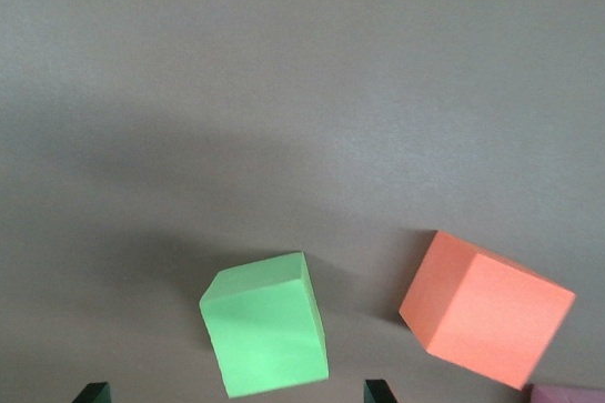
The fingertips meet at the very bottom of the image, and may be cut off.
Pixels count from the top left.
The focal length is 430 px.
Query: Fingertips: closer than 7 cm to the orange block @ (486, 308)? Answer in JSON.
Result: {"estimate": false}
